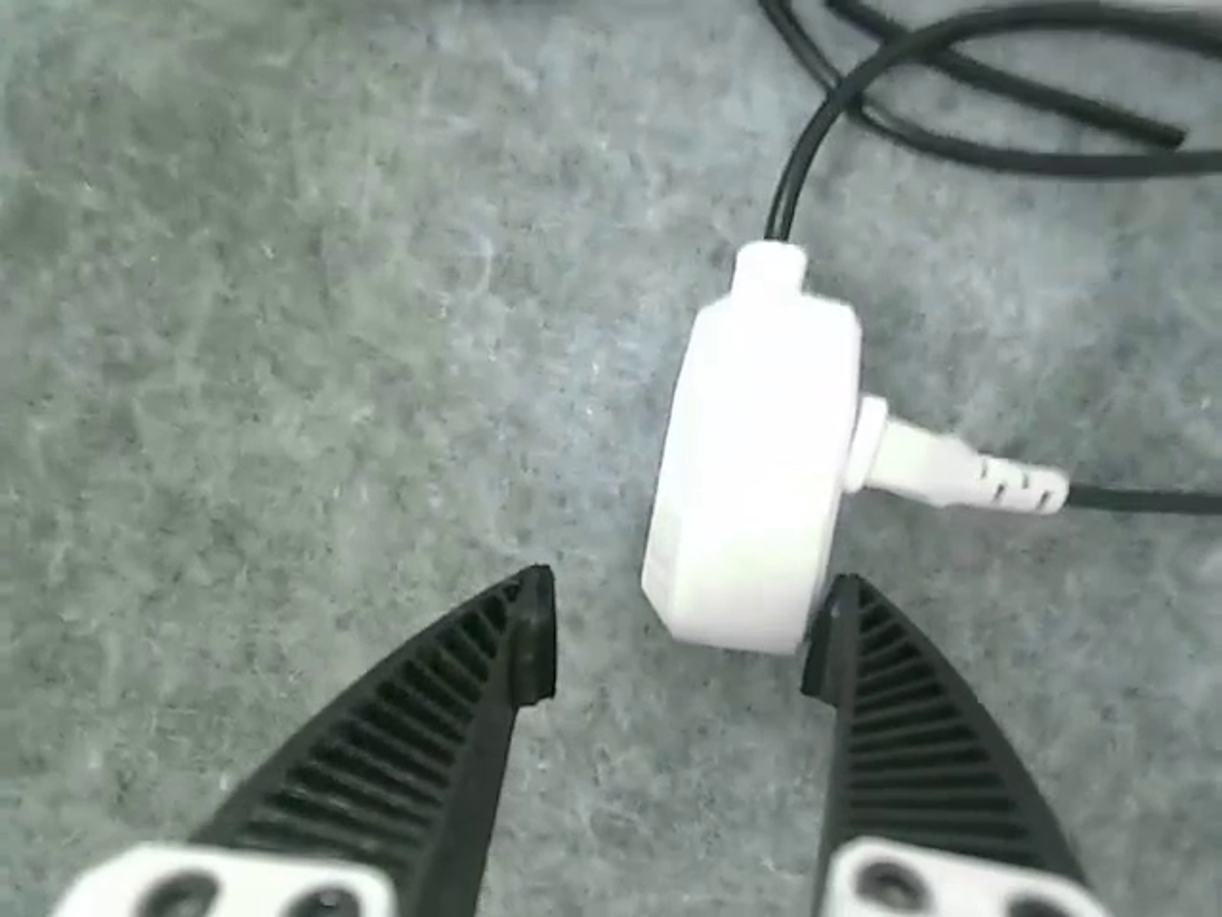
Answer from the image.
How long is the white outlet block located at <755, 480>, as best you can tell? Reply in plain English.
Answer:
At full length, the white outlet block located at <755, 480> measures close to 0.060 meters.
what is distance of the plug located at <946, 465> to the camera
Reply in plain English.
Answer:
The camera sees the plug located at <946, 465> at a depth of 0.128 meters.
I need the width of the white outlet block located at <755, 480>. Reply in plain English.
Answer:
The estimated width of the white outlet block located at <755, 480> is 0.026 meters.
